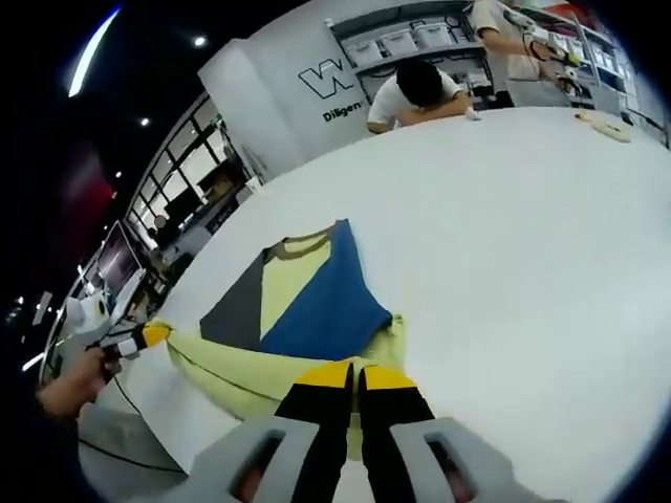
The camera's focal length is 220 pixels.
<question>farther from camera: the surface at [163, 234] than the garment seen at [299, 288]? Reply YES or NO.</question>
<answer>YES</answer>
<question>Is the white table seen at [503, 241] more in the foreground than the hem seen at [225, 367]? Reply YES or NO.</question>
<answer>NO</answer>
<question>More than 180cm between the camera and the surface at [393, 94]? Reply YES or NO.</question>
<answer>NO</answer>
